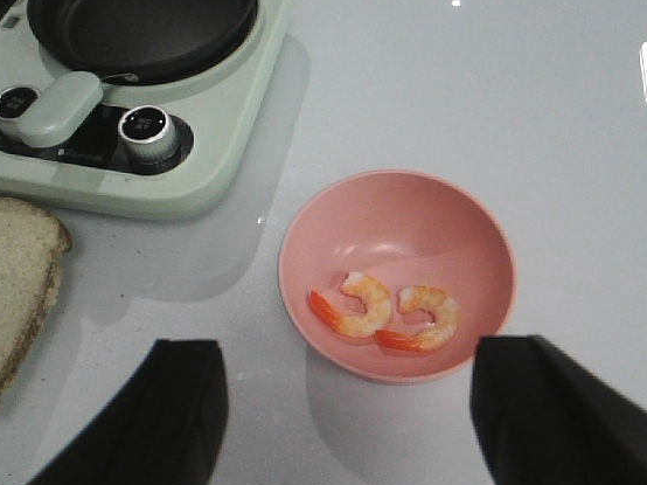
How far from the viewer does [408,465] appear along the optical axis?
0.330 m

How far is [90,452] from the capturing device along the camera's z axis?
8.2 centimetres

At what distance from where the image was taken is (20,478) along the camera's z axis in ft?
1.095

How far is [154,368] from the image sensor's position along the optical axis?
0.102m

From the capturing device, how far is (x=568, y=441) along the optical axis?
86mm

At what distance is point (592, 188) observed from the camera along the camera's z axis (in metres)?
0.420

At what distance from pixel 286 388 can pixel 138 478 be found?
0.927 feet

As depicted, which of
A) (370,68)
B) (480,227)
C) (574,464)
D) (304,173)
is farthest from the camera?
(370,68)

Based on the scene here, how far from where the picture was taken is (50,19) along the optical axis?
1.395 ft

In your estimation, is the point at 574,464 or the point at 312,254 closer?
the point at 574,464

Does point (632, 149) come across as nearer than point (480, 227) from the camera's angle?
No

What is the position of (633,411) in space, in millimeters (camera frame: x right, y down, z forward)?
(46, 25, 86)

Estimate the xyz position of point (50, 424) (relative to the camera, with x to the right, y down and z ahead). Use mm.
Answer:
(-160, 107, 348)

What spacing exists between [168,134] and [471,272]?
0.677ft

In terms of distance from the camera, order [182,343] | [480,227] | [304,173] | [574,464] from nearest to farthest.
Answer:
[574,464] < [182,343] < [480,227] < [304,173]

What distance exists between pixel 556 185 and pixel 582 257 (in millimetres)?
61

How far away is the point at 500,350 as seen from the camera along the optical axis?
0.106 meters

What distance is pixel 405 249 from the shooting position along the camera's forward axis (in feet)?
1.252

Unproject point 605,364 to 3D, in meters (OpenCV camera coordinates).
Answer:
(0.173, 0.074, 0.354)

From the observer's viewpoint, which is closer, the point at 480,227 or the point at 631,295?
the point at 480,227

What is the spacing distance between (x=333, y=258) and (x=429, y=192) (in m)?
0.075

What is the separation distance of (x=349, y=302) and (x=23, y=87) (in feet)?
0.824

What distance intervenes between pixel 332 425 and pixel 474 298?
11.4cm
